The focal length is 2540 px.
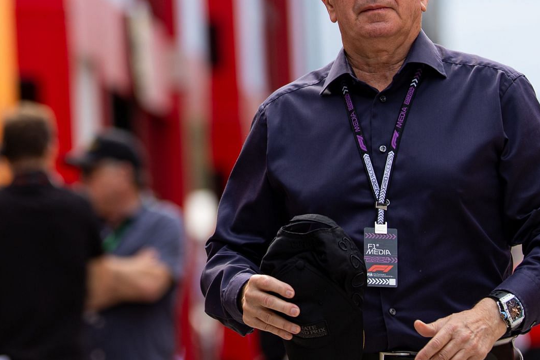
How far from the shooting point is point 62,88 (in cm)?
2003

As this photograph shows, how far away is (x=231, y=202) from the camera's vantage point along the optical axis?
21.0 feet

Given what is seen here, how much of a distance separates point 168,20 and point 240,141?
584 centimetres

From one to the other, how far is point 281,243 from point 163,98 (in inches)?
827

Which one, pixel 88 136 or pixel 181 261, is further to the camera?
pixel 88 136

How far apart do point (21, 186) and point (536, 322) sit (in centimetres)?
566

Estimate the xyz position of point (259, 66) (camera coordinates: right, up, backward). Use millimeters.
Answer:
(-147, 1659, -37197)

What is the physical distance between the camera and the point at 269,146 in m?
6.17

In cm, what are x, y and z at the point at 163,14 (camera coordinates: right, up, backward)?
(-115, 178, -2735)

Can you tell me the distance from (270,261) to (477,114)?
24.2 inches

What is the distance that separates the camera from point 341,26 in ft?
20.3

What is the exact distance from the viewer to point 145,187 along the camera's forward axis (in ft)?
42.6

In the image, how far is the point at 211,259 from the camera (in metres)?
6.31

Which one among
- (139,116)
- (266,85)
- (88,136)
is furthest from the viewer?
(266,85)

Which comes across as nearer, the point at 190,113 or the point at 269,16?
the point at 190,113

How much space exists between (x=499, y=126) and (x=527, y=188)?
16cm

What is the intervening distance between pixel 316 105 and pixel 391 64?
209 mm

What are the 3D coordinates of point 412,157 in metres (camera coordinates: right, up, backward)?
(0.33, 0.05, -5.85)

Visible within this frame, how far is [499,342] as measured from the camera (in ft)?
18.9

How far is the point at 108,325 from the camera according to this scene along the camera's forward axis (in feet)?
40.2

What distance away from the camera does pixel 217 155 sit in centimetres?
3272

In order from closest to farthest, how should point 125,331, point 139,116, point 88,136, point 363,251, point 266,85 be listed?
point 363,251 < point 125,331 < point 88,136 < point 139,116 < point 266,85

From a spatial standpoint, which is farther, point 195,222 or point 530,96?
point 195,222
